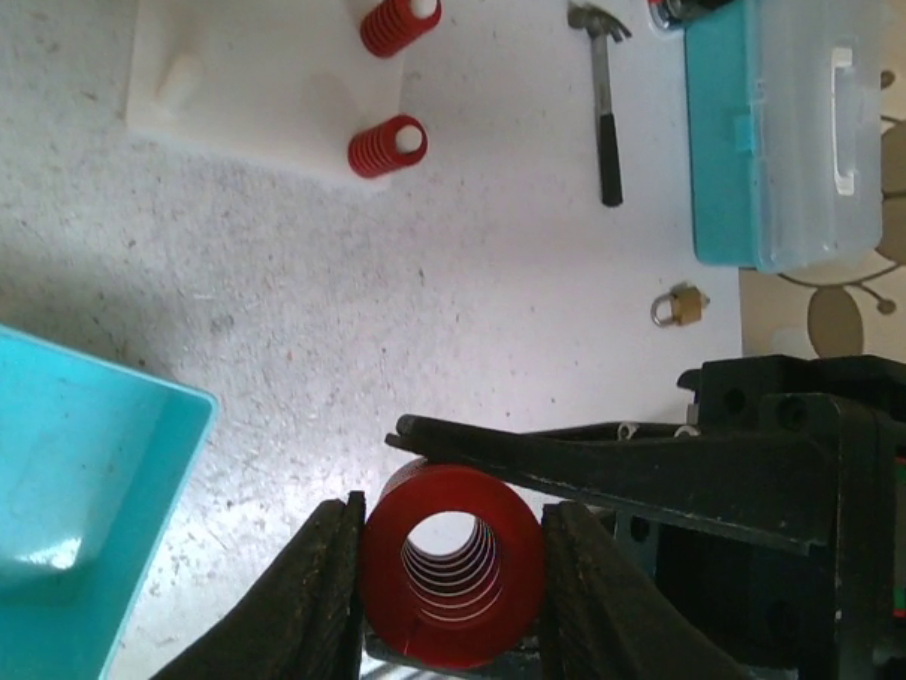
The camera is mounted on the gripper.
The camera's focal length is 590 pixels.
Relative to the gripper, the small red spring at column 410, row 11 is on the left.
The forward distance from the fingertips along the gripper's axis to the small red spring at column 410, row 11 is 31.3 centimetres.
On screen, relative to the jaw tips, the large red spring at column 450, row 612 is lower.
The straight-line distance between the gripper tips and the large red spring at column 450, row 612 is 1.3 centimetres.
